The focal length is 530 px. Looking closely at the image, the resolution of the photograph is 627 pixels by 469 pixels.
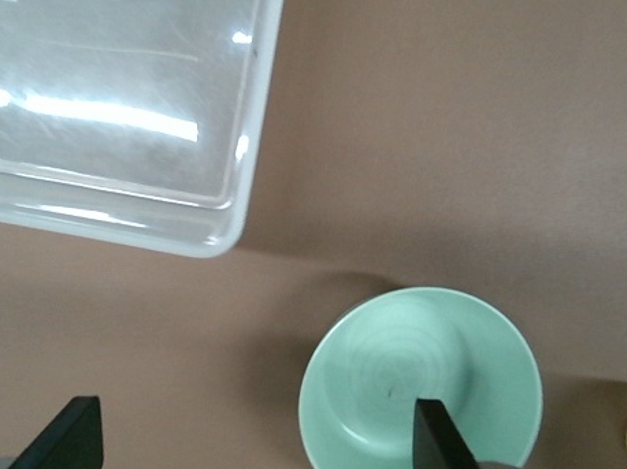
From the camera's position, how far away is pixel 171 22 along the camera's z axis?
273 millimetres

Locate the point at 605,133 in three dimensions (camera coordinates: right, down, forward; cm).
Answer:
(16.2, -5.6, 30.0)

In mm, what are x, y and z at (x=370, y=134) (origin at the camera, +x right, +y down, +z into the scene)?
(30, -54, 289)

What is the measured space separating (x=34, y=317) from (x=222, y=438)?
4.85 inches

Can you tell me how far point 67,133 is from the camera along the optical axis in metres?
0.27

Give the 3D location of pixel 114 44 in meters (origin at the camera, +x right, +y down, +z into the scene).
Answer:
(-0.104, -0.100, 0.272)

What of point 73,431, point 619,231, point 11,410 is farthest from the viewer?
point 619,231

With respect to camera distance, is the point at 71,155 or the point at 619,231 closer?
the point at 71,155

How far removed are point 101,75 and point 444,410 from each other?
235 mm

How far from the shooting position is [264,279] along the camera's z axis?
0.29 meters

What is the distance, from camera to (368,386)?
30.3 cm

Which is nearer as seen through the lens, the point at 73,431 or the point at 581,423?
the point at 73,431

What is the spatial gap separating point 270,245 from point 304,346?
60 mm

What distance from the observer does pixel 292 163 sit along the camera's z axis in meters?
0.29

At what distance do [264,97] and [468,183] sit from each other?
5.23 inches

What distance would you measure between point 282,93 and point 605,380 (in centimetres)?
24.8

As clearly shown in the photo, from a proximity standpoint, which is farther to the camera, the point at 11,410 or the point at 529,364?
the point at 11,410

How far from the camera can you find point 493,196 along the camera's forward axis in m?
0.30

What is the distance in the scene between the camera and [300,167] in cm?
28.7

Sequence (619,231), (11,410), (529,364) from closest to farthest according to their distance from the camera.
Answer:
(529,364)
(11,410)
(619,231)

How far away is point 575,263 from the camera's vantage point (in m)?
0.31

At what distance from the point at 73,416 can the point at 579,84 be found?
0.29 m

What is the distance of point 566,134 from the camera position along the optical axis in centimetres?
29.8
